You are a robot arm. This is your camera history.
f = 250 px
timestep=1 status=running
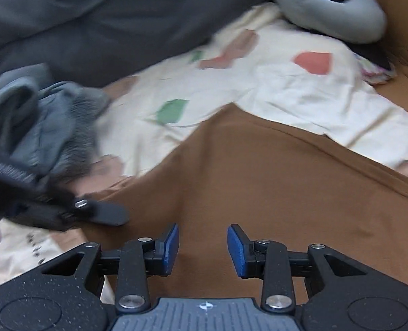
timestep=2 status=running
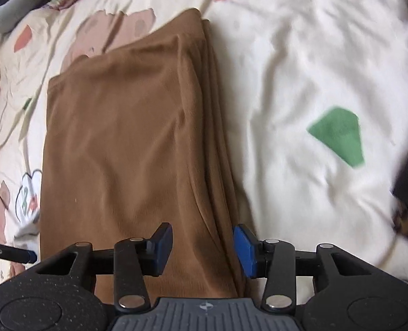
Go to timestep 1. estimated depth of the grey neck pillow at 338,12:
14.6 inches
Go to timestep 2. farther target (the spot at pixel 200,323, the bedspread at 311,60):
the bedspread at 311,60
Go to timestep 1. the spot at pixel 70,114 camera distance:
14.9 inches
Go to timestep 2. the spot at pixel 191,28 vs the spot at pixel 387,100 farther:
the spot at pixel 191,28
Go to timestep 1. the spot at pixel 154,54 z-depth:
22.1 inches
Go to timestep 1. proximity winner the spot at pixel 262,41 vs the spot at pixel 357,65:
the spot at pixel 357,65
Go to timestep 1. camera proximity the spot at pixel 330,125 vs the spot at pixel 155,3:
the spot at pixel 330,125
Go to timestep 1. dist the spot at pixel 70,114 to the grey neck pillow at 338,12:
21.3 inches
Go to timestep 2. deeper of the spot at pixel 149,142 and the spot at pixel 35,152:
the spot at pixel 35,152
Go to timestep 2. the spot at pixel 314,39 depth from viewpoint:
8.3 inches
